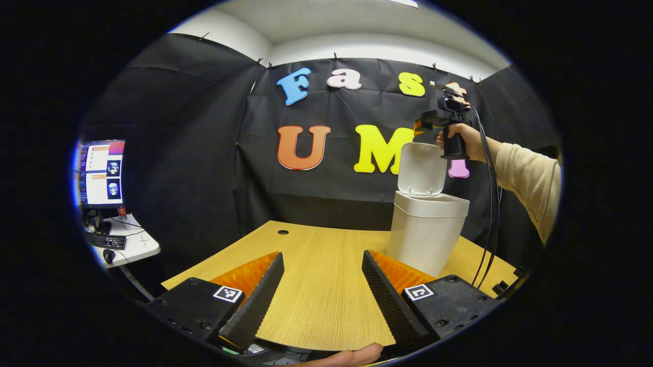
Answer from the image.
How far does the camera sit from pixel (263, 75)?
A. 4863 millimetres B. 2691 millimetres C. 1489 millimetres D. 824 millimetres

D.

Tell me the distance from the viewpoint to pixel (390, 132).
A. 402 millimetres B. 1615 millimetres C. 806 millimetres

C.

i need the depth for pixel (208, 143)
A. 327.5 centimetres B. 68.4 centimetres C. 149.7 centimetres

B.

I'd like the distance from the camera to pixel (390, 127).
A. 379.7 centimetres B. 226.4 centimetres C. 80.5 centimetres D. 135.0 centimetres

C.

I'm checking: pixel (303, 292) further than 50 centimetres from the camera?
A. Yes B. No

B.

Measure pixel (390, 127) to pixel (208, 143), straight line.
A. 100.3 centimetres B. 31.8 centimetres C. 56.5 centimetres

A.

